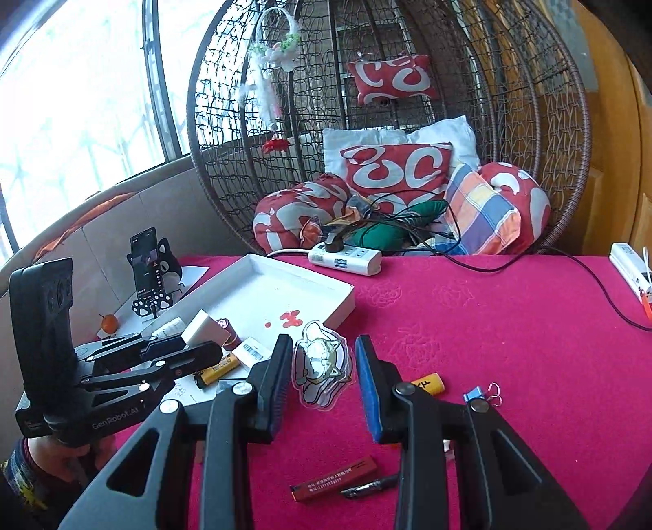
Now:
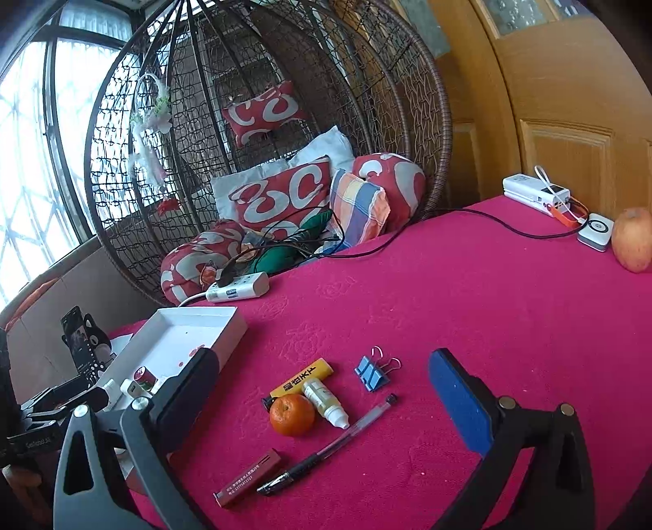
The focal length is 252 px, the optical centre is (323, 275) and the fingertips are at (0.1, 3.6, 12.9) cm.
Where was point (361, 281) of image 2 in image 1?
[479, 299]
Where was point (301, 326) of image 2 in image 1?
[415, 327]
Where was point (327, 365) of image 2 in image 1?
[441, 382]
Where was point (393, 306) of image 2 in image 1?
[506, 340]
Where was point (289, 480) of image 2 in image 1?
[378, 488]
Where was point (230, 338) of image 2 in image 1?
[337, 317]
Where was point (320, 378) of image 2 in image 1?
[432, 394]
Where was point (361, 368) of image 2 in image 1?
[471, 396]
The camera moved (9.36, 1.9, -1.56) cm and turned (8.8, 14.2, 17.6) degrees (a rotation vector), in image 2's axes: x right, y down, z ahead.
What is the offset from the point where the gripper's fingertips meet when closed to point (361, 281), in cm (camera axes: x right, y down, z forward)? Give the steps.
Same point in image 1: (479, 299)
Lens distortion: too large to triangulate
Depth ≈ 36.7 cm
Right of the camera = (x - centre x) × depth / focal length = (361 - 323) × 36.7 / 252 = 5.5 cm
Down from the camera = (y - centre y) × depth / focal length = (281 - 275) × 36.7 / 252 = 0.9 cm
From the fingertips = (right, down, depth) - fingertips = (5.5, 0.9, 36.7) - (0.1, 3.6, 12.9) = (5.4, -2.7, 23.8) cm
Between the fingers? no
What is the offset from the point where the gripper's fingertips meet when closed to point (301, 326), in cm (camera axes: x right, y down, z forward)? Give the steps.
Same point in image 1: (415, 327)
Lens distortion: too large to triangulate
Depth ≈ 32.9 cm
Right of the camera = (x - centre x) × depth / focal length = (301 - 323) × 32.9 / 252 = -2.9 cm
Down from the camera = (y - centre y) × depth / focal length = (326 - 275) × 32.9 / 252 = 6.7 cm
From the fingertips = (right, down, depth) - fingertips = (-2.9, 6.7, 32.9) - (0.1, 3.6, 12.9) = (-3.0, 3.1, 20.0) cm
Between the fingers? no
